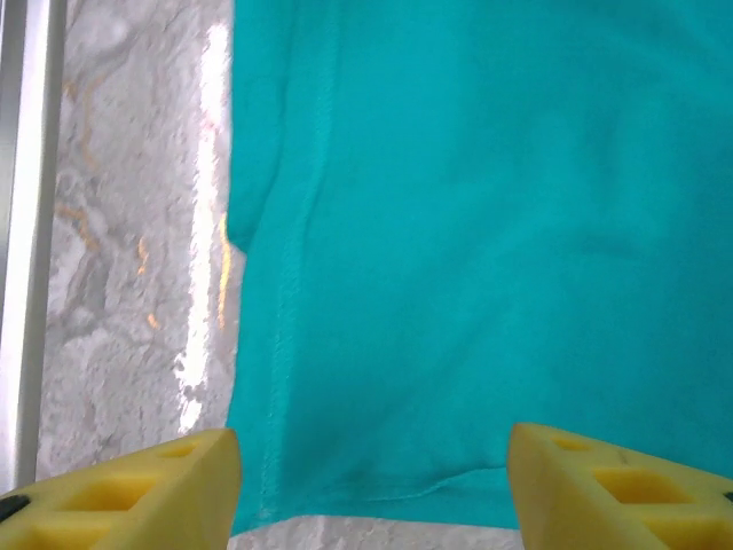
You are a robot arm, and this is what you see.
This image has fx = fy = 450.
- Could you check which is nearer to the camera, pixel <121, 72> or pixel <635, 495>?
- Pixel <635, 495>
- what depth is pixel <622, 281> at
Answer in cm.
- 15.6 centimetres
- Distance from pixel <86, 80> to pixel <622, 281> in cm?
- 20.7 centimetres
